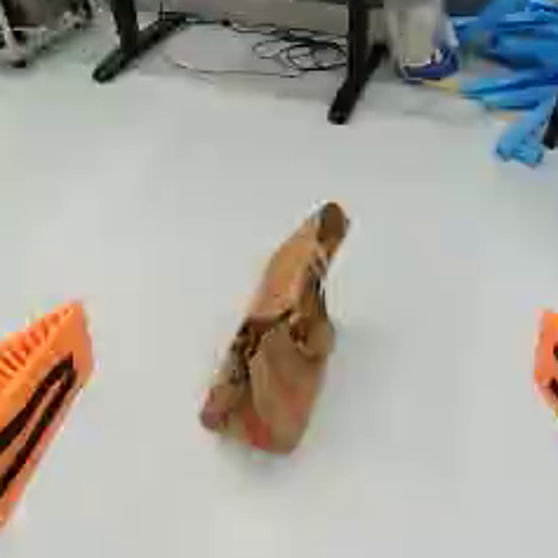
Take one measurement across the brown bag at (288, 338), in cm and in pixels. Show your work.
Actual span: about 46.2 cm
Edge pixels: (242, 442), (345, 210)
Span in the image = sqrt((345 - 242)^2 + (442 - 210)^2) = 254 px
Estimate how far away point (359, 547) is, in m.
0.897
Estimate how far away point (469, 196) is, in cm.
154.7
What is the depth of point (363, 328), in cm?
121.7
